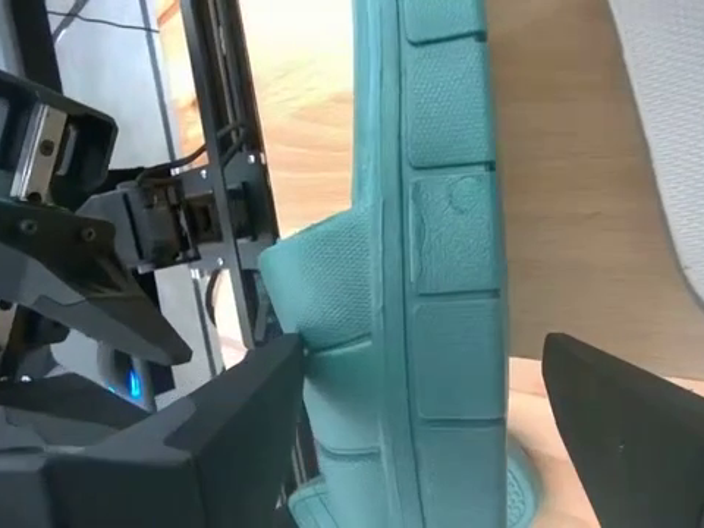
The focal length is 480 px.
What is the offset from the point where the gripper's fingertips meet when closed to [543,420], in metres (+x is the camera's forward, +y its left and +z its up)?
(0.235, -0.125, -0.098)

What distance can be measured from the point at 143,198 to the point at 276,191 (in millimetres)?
240

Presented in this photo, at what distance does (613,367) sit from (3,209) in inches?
7.54

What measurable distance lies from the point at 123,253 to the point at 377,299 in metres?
0.409

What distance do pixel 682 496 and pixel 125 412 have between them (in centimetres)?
18.5

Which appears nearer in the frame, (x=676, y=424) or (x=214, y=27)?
(x=676, y=424)

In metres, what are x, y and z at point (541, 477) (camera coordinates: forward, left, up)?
(0.353, -0.147, -0.165)

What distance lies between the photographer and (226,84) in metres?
0.522

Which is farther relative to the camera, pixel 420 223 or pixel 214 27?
pixel 214 27

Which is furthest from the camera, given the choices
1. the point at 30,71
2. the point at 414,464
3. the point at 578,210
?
the point at 30,71

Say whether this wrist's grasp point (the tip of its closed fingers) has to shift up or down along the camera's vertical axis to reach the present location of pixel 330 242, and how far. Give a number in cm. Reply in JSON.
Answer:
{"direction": "up", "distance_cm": 2.4}

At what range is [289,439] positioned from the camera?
9.2cm

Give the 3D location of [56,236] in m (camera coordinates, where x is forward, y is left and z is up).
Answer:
(0.186, 0.111, 0.010)

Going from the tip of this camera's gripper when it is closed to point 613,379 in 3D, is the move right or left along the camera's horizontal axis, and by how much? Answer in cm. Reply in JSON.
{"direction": "right", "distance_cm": 2.6}

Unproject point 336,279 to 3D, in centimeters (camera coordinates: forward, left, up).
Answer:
(10.3, 0.3, -0.3)

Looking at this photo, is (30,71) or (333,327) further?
(30,71)

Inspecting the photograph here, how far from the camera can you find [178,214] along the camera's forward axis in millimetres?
494

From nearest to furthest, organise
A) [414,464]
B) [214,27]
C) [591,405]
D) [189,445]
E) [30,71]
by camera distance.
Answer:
[189,445]
[591,405]
[414,464]
[214,27]
[30,71]

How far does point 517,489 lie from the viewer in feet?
1.127

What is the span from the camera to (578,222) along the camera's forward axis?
154 mm

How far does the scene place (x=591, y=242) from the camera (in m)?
0.152

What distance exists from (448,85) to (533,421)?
12.64 inches

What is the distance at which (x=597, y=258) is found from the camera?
152 mm

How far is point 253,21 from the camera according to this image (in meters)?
0.254

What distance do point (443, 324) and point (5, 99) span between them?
180mm

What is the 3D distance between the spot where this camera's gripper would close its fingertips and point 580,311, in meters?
0.080

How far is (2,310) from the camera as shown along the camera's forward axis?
191 millimetres
